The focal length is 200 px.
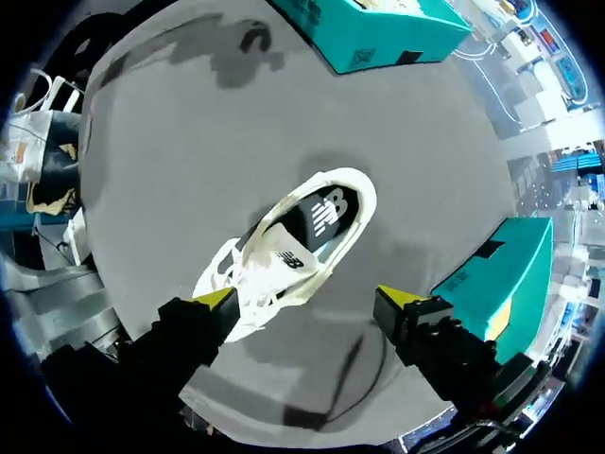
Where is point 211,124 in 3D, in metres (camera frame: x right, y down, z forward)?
(-0.147, -0.143, 0.259)

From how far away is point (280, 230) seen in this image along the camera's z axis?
17.5 centimetres

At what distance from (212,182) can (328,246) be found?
18.4 cm

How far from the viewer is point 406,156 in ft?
0.911

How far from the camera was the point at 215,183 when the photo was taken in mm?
262

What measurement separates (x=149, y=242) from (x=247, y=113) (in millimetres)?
261

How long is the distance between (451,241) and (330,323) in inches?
9.80

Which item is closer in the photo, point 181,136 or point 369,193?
point 369,193

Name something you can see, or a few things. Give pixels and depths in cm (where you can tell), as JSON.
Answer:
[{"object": "shoe", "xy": [283, 254]}, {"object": "dark insole", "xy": [325, 214], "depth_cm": 23.3}]

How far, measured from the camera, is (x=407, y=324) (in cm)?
6.5

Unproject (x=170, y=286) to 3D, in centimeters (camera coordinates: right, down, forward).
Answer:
(-22.2, 11.1, 25.8)

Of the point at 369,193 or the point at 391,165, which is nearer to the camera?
the point at 369,193

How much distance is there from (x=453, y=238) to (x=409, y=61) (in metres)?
0.349

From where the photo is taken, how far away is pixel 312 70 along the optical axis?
26.6cm

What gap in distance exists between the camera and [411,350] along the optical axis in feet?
0.195

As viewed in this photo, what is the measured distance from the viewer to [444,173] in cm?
28.2

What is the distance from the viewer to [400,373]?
288 millimetres
